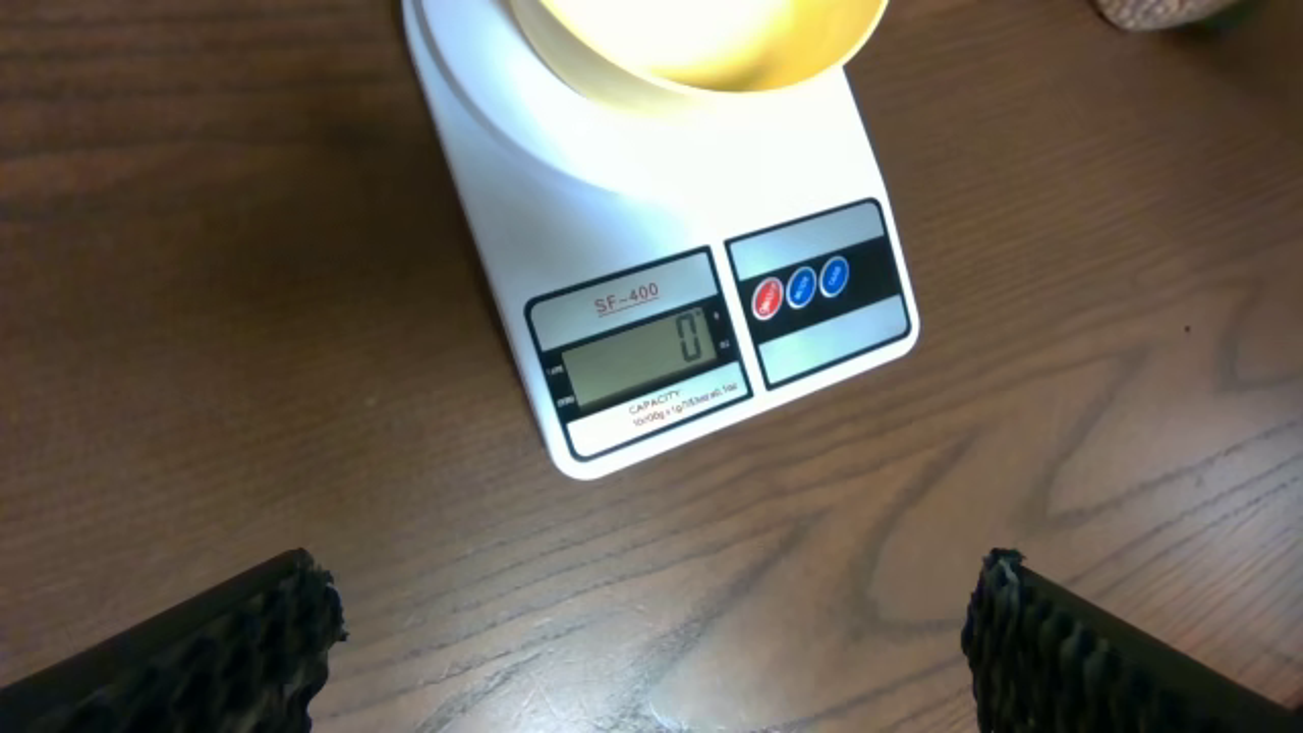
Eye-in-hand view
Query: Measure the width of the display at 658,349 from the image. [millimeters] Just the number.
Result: 18
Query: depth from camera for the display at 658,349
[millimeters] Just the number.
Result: 223
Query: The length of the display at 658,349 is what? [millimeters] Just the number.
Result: 51
